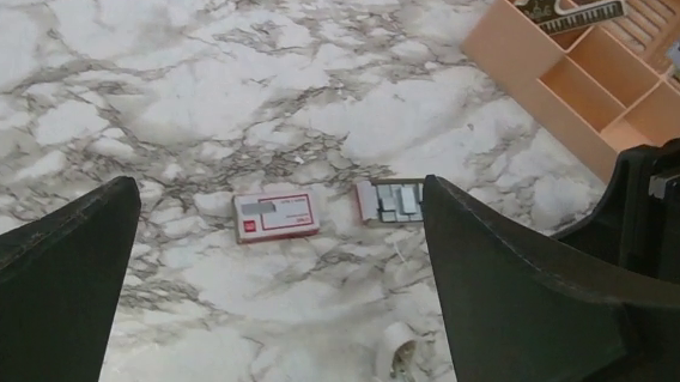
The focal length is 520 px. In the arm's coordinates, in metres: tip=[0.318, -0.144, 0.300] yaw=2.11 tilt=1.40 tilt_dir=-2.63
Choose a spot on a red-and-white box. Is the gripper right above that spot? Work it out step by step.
Red-and-white box: pixel (275, 217)
Spot straight below the gripper: (220, 333)
Gap right in the image ≈ 0.037 m
Gap up in the image ≈ 0.087 m
Image right, in the arm's axes = (cos(yaw), sin(yaw)) = (cos(2.11), sin(2.11)) = (-0.513, 0.858)
Image up, in the arm's axes = (-sin(yaw), cos(yaw)) = (-0.858, -0.513)
Move = gap right × image right + gap up × image up = 0.037 × (-0.513, 0.858) + 0.087 × (-0.858, -0.513) = (-0.094, -0.013) m
New position = tip + move = (0.318, -0.144) + (-0.094, -0.013) = (0.224, -0.157) m
Length of the move = √((-0.094)² + (-0.013)²) = 0.095 m
Lined up (within 0.02 m)? 0.095 ≥ 0.02, so no
